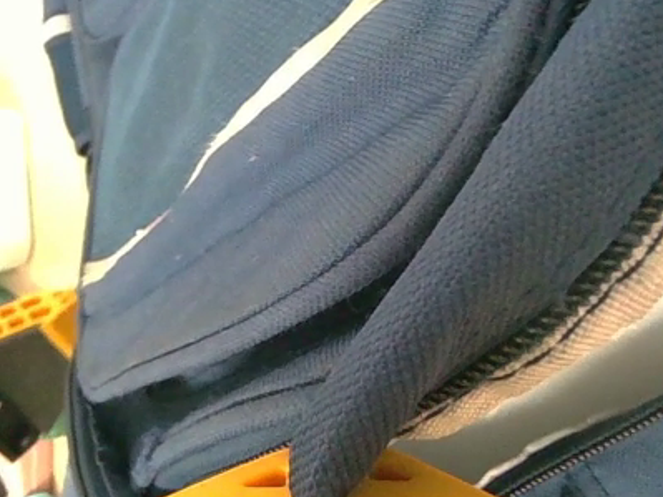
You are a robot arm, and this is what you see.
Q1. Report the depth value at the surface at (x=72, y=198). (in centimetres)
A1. In camera coordinates, the surface at (x=72, y=198) has a depth of 44.9 centimetres.

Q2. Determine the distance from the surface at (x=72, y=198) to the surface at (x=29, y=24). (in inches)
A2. Between the surface at (x=72, y=198) and the surface at (x=29, y=24), the distance is 6.3 inches.

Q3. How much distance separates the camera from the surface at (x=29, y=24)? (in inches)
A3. The estimated depth of the surface at (x=29, y=24) from the camera is 19.7 inches.

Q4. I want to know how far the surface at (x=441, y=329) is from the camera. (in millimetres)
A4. The range from the camera to the surface at (x=441, y=329) is 75 millimetres.

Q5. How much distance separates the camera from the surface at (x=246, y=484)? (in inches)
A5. Measured from the camera, the surface at (x=246, y=484) is 3.1 inches away.

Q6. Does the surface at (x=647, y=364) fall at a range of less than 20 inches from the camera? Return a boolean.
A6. True

